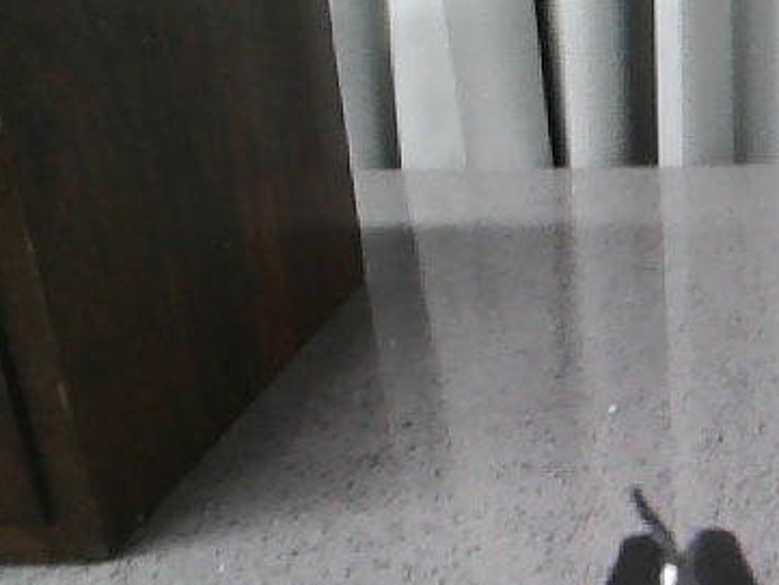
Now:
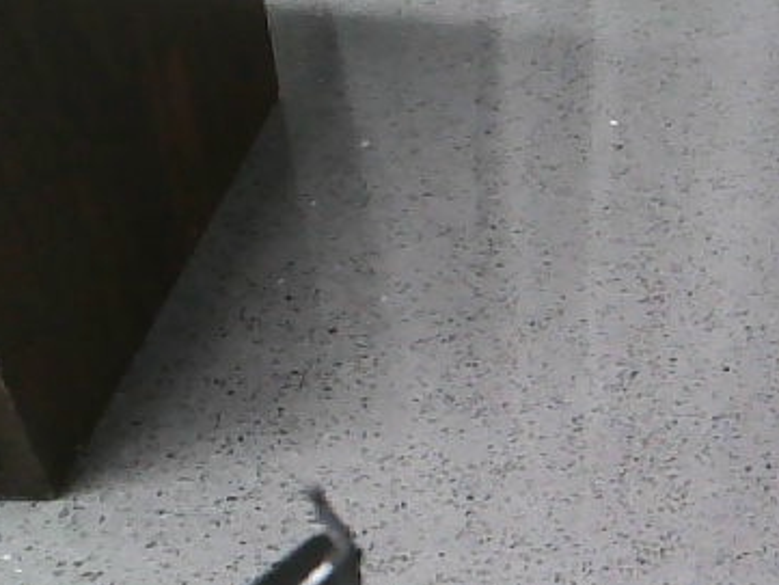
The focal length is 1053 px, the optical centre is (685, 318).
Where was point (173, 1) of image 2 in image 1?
[270, 130]
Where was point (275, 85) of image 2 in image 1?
[362, 263]
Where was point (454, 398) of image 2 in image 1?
[531, 465]
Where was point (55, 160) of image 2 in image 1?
[146, 210]
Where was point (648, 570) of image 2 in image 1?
out of view
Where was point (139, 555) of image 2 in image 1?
out of view
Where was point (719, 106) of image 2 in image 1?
out of view
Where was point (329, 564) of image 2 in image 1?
on the gripper
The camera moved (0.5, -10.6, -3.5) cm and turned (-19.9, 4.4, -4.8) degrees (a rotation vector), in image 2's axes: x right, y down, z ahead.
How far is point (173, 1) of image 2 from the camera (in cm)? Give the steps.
Match in image 1: (270, 130)
Lens distortion: small
With the camera's turn undone = (270, 130) rotated by (19.9, -4.4, 4.8) degrees = (141, -354)
Disparity in y = -354 - 1 = -355 px
Pixels from centre = -354 - 318 = -672 px
Depth = (focal length × move down - pixels from centre × move ahead) / disparity = (1053 × (-10.6) - (-672) × (-3.5)) / (-355) = (-11161.8 - 2352) / (-355) = -13513.8 / (-355) = 38.1 cm
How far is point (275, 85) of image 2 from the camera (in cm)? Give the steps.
Match in image 1: (362, 263)
Lens distortion: small
With the camera's turn undone = (362, 263) rotated by (19.9, -4.4, 4.8) degrees = (260, -169)
Disparity in y = -169 - 85 = -254 px
Pixels from centre = -169 - 318 = -487 px
Depth = (focal length × move down - pixels from centre × move ahead) / disparity = (1053 × (-10.6) - (-487) × (-3.5)) / (-254) = (-11161.8 - 1704.5) / (-254) = -12866.3 / (-254) = 50.7 cm
